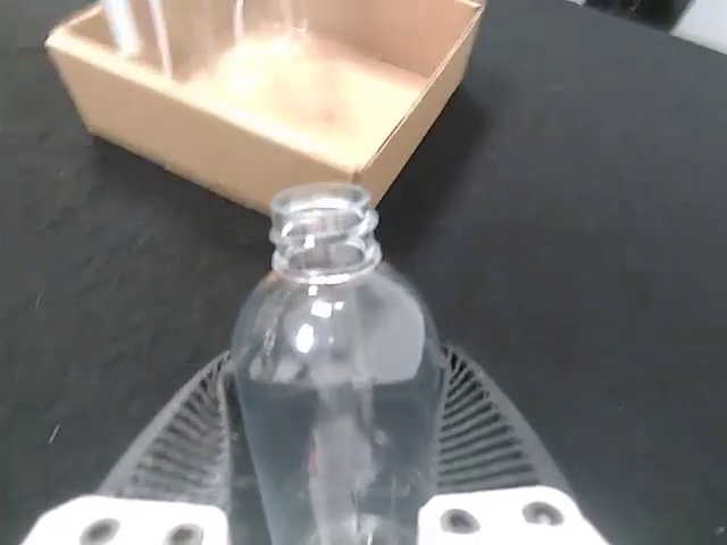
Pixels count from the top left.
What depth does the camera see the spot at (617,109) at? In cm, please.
approximately 31.0 centimetres

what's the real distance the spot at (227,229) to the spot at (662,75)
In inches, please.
approximately 11.6 inches

